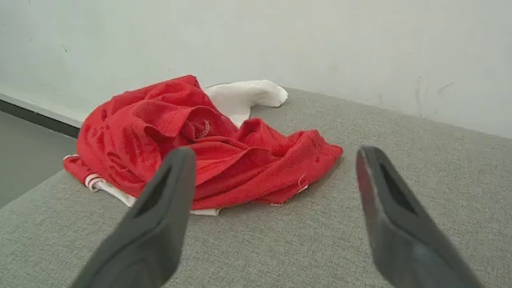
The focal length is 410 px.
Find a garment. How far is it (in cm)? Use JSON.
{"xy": [257, 165], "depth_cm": 33.0}
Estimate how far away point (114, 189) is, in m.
0.353
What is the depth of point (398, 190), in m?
0.085
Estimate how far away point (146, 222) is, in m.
0.078
